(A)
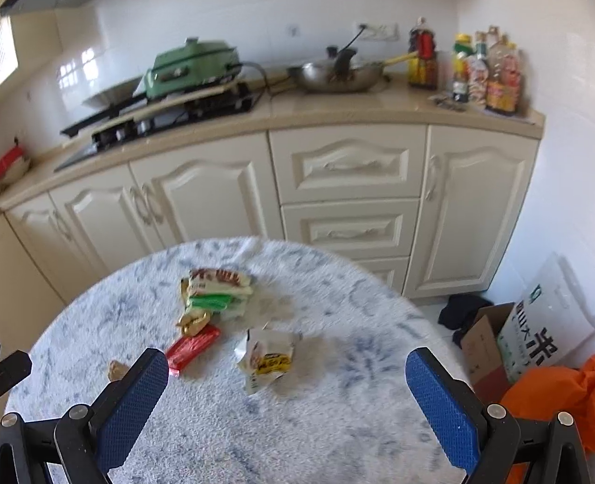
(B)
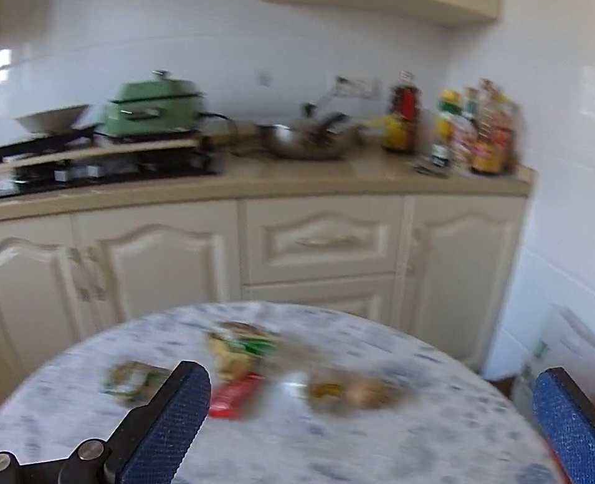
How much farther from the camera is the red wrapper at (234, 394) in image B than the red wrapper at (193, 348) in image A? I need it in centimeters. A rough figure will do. 9 centimeters
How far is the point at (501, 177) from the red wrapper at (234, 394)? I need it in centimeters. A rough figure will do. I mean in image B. 94 centimeters
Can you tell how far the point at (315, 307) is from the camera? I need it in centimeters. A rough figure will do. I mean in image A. 29 centimeters
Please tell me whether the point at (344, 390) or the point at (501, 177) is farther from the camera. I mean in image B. the point at (501, 177)
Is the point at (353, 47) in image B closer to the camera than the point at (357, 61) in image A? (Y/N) N
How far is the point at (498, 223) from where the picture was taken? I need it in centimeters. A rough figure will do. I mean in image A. 79 centimeters
